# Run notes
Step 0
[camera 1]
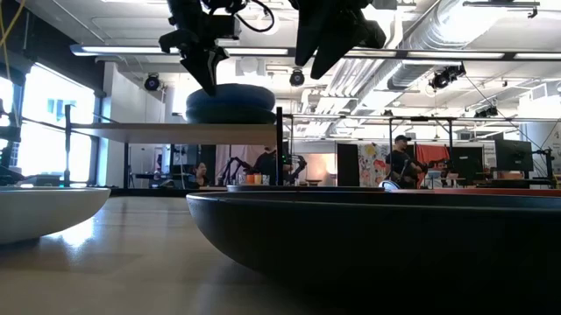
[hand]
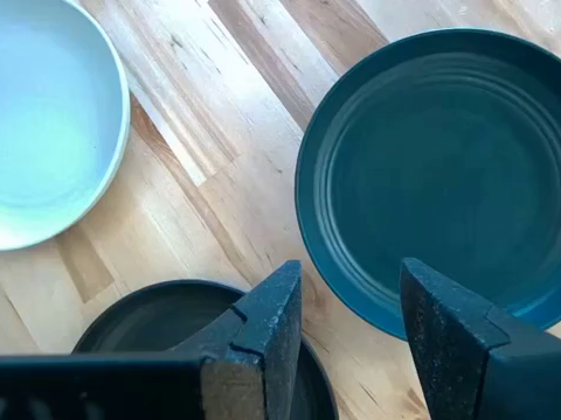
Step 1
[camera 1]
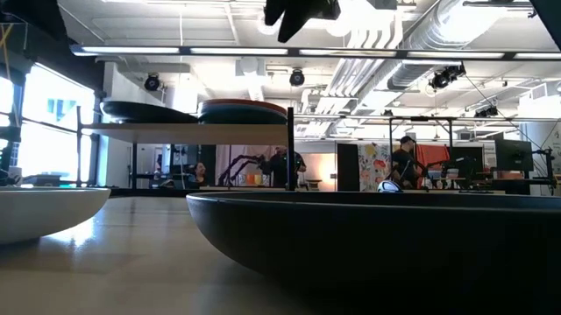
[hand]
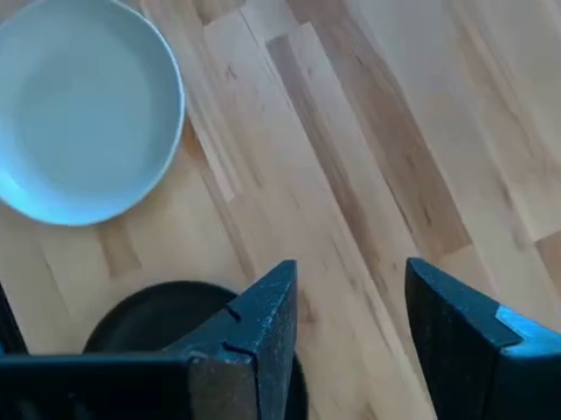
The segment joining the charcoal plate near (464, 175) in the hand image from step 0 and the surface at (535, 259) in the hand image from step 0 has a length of 6.9 centimeters.
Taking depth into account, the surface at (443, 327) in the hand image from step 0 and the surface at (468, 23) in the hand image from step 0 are 25.7 centimeters apart.
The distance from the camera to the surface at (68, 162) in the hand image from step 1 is 36.1 centimeters.
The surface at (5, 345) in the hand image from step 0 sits 31.5 centimeters from the camera.
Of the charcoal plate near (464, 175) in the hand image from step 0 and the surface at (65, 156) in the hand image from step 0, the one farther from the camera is the surface at (65, 156) in the hand image from step 0.
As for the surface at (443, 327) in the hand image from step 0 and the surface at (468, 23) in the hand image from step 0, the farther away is the surface at (468, 23) in the hand image from step 0.
